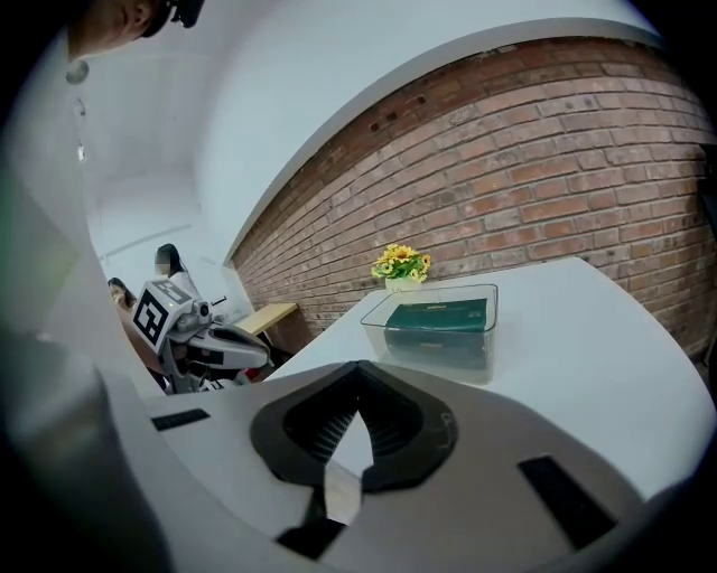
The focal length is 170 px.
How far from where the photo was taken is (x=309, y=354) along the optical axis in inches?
17.48

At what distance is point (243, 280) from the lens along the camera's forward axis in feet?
6.495

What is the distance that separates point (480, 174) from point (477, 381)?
0.545 metres

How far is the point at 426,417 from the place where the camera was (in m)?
0.046

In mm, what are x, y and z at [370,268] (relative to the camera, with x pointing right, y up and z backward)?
(55, 70, -762)

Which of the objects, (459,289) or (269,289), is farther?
(269,289)

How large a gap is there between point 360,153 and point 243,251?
1.632 m

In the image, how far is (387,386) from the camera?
0.231 feet

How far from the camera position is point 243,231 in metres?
1.205

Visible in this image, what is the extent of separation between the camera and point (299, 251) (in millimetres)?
1019

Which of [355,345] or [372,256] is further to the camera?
[372,256]

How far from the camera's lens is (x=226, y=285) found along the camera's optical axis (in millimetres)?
2012

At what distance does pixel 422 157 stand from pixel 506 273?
45.9 centimetres

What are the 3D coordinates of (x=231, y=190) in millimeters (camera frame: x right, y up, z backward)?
(-977, 716, -1034)

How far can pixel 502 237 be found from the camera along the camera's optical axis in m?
0.424

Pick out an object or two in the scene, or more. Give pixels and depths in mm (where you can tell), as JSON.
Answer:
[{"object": "container", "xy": [481, 335], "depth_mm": 161}, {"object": "packet", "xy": [438, 313]}]

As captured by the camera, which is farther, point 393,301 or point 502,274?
point 502,274

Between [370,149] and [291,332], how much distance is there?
5.333 ft
